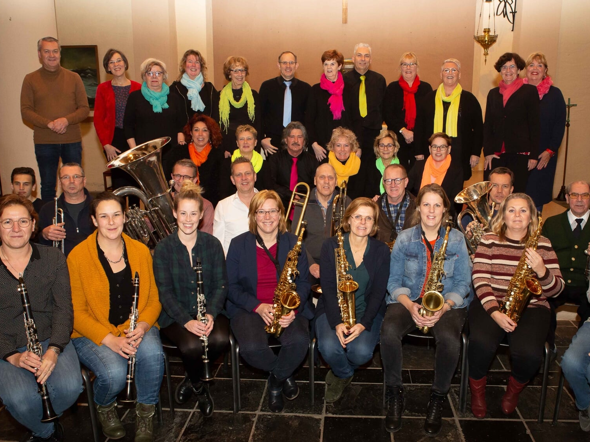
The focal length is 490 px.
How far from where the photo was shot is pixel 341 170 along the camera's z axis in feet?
14.4

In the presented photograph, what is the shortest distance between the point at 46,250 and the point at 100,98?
2696 millimetres

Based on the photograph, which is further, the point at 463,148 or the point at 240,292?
the point at 463,148

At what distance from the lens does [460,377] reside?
3179mm

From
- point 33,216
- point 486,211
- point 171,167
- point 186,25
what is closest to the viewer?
point 33,216

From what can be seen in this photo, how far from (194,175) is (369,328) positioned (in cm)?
199

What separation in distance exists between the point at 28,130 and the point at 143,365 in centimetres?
400

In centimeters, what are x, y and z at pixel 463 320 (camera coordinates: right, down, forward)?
(103, 61, 297)

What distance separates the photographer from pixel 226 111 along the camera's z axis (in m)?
4.79

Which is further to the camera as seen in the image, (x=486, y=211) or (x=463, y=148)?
(x=463, y=148)

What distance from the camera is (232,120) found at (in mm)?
4825

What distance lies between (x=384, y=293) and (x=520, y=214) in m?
0.96

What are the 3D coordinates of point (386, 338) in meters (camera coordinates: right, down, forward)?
(0.54, 0.70, 2.90)

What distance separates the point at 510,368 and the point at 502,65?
2.91 meters

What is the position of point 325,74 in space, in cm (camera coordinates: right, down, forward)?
(31, -146, 488)

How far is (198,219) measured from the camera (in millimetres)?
3100

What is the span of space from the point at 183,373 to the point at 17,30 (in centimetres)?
417

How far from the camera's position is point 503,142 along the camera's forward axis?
187 inches

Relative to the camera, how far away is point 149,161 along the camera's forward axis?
12.2 ft

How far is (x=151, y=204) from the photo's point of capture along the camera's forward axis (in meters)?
3.73

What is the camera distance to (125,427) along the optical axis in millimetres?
2904

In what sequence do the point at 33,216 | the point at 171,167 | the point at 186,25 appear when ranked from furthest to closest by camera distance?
the point at 186,25 → the point at 171,167 → the point at 33,216

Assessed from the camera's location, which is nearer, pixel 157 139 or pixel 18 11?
pixel 157 139
